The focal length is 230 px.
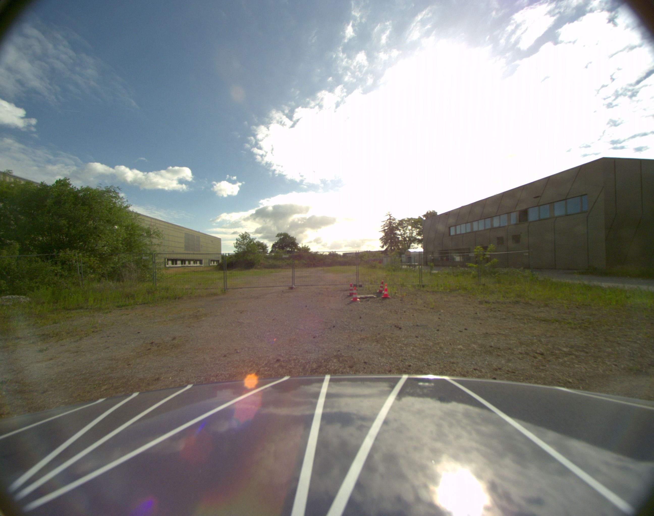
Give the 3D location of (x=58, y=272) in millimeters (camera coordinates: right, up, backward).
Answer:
(-12828, -573, -10940)

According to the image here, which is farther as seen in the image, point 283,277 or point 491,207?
point 491,207

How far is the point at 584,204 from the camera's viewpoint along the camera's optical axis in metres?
24.6

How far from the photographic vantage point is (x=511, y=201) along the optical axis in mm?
28791

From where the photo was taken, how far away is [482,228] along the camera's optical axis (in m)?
35.7

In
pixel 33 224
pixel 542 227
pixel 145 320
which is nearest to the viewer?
pixel 145 320

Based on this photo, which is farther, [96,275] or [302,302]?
[96,275]

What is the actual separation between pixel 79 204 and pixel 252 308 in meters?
13.8

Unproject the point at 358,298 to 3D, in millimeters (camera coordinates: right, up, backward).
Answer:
(1272, -1610, -9799)

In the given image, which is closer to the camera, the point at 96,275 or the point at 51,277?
the point at 51,277

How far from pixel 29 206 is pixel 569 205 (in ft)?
143

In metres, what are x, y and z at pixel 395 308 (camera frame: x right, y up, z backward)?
(2.26, -1.60, -7.75)

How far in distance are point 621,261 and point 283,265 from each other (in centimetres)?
4828

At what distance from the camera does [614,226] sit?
20118mm

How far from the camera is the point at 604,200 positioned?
2010 centimetres

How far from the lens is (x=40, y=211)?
1241 cm

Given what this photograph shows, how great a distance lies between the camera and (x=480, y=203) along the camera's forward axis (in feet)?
111

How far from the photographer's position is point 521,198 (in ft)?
90.6

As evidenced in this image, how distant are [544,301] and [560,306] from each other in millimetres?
567

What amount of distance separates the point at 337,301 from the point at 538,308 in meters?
6.70

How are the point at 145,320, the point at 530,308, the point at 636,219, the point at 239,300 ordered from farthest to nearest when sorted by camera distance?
1. the point at 636,219
2. the point at 239,300
3. the point at 530,308
4. the point at 145,320

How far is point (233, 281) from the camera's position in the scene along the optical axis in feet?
59.7

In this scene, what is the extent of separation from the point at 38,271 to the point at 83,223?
363 centimetres
